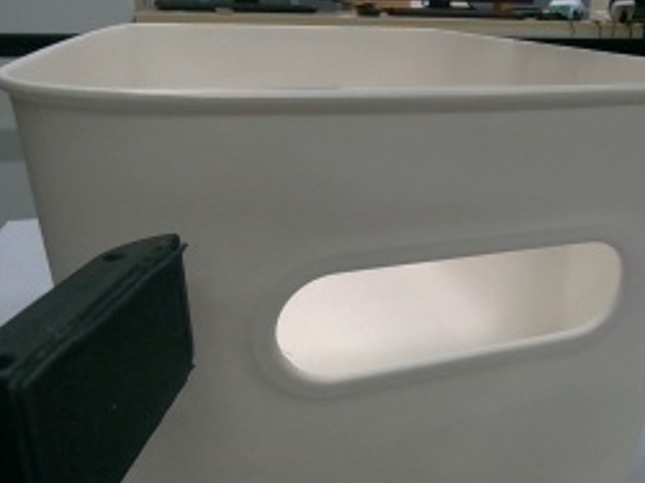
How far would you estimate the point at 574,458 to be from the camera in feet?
0.52

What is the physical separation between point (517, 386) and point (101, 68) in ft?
0.66

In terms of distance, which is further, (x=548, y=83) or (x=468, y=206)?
(x=548, y=83)

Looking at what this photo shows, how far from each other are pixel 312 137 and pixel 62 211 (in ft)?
0.16

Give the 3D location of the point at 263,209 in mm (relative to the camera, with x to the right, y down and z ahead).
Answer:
(-10, -6, 105)

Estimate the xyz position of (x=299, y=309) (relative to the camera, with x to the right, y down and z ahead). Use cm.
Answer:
(-1.1, 3.7, 31.2)

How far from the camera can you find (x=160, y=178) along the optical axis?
0.332 ft

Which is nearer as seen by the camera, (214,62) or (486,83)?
(486,83)

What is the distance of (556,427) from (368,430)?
0.187ft

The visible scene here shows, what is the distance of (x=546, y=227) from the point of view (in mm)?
118

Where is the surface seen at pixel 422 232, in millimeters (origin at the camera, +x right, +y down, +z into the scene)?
(21, -2, 112)

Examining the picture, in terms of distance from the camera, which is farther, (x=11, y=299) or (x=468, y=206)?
(x=11, y=299)

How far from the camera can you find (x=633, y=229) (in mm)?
126

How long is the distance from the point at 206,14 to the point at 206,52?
1.17 m

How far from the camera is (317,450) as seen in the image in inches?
5.21

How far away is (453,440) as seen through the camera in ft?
0.46

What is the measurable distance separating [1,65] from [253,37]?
1164 mm

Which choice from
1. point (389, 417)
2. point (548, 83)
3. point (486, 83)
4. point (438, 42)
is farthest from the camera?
point (438, 42)

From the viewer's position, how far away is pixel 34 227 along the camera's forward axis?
0.45 metres

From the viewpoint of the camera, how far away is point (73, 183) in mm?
105

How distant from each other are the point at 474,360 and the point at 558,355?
2.5cm

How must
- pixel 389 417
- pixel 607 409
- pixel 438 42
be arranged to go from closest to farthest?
pixel 389 417 → pixel 607 409 → pixel 438 42

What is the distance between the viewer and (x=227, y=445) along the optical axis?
0.13 m
